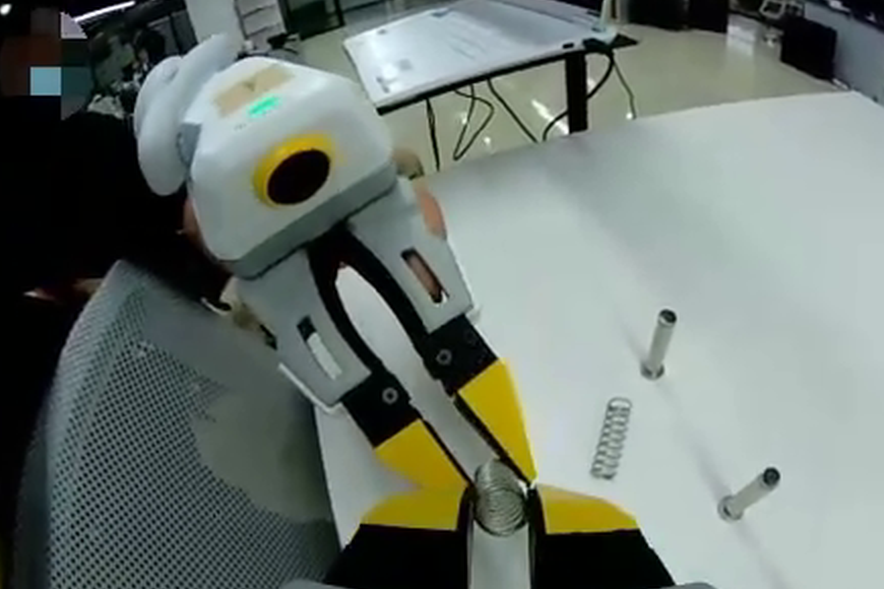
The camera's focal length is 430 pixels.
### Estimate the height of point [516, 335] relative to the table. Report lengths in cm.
0.0

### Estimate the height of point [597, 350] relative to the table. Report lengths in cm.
0.0

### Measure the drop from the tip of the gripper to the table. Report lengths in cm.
11.9

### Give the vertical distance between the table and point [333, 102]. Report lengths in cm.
21.7

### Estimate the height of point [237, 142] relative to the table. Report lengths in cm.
21.9

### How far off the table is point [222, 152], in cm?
21.9

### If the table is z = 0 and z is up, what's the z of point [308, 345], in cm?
14.1

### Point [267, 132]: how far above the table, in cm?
21.8

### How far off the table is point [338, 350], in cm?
13.8

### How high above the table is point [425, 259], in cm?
14.5

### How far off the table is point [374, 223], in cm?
15.8

